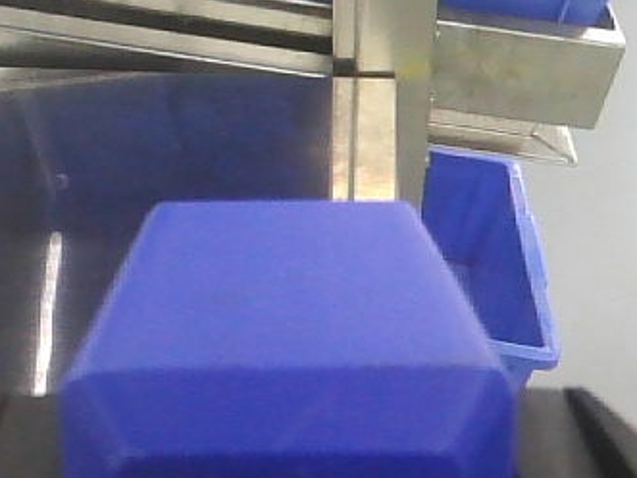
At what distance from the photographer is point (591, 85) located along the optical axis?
26.92 inches

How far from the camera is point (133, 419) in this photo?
7.6 cm

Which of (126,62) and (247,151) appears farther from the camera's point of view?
(126,62)

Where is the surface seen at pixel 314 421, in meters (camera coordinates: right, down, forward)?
(0.000, 0.014, 0.076)

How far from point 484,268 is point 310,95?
0.757m

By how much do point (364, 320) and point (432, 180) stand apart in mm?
1240

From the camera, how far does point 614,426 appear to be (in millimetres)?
101

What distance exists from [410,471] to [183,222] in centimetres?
4.6

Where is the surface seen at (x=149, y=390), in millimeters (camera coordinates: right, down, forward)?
(-14, 12, 78)

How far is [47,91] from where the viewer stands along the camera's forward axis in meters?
0.596

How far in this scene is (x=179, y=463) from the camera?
0.074m

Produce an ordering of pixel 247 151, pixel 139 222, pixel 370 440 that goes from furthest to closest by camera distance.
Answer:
pixel 247 151 > pixel 139 222 > pixel 370 440

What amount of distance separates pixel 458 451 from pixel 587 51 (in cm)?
63.4

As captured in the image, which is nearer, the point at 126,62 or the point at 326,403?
the point at 326,403

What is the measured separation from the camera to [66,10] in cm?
64.2

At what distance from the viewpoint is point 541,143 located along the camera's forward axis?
73.2 cm

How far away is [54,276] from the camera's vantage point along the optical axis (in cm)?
46.0

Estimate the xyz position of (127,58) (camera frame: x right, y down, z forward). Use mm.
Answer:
(-128, -121, 633)

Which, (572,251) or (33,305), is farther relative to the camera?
(572,251)

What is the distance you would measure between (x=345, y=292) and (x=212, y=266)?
0.59 inches

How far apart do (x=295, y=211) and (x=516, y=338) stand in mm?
1037

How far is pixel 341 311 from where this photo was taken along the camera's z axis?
0.291 feet

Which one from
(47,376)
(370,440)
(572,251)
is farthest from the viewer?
(572,251)
